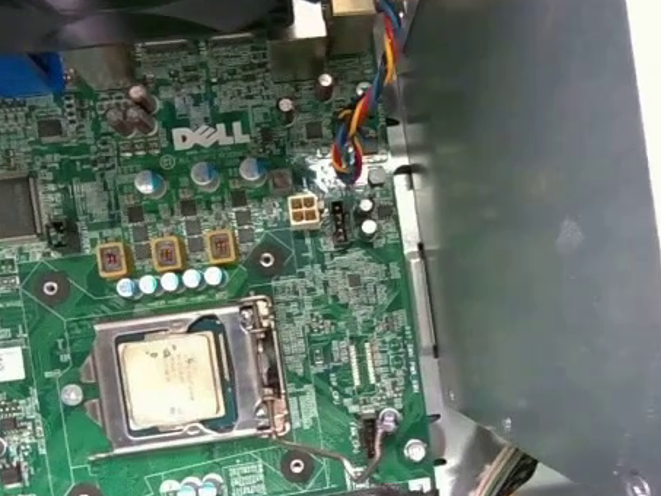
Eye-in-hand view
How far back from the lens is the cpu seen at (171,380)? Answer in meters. 0.201 meters.
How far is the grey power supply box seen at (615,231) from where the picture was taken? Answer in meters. 0.085 meters.
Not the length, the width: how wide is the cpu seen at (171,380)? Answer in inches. 1.3 inches.
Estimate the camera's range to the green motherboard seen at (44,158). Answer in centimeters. 20.1 centimeters.
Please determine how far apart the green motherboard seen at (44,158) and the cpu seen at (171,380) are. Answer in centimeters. 9.0 centimeters.
